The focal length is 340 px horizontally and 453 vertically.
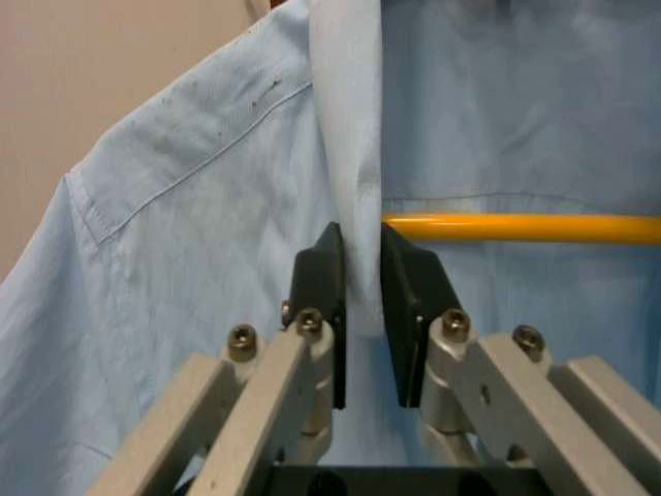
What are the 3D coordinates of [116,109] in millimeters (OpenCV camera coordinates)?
(-313, -156, 489)

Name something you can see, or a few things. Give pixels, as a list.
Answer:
- shirt [186, 207]

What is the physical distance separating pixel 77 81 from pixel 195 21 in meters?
0.223

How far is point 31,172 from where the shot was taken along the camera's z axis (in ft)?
1.353

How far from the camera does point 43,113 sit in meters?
0.423

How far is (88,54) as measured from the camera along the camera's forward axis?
463 mm

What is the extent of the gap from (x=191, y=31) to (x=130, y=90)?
0.146 meters

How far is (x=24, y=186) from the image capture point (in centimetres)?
40.7

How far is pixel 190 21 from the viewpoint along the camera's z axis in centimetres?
58.9

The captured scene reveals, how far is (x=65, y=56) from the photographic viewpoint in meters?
0.443

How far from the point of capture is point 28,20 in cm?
41.5

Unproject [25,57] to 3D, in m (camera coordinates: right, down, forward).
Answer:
(-0.376, -0.179, 0.411)

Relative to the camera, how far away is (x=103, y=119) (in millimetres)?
476
